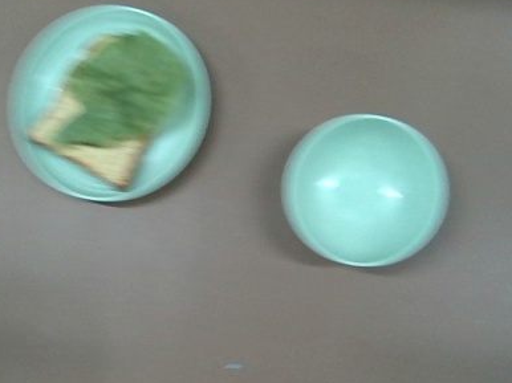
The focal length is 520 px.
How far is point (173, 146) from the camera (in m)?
0.517
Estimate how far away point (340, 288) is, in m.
0.501
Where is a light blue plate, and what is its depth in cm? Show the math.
Position in the image: (60, 45)
Edge pixels: (109, 5), (109, 200)
Span in pixels = 200 − 5 = 195 px
Real span ≈ 20.0 cm
Depth = focal length × real span ÷ span in pixels = 520 × 20.0 ÷ 195 = 53.3 cm
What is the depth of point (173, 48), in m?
0.510
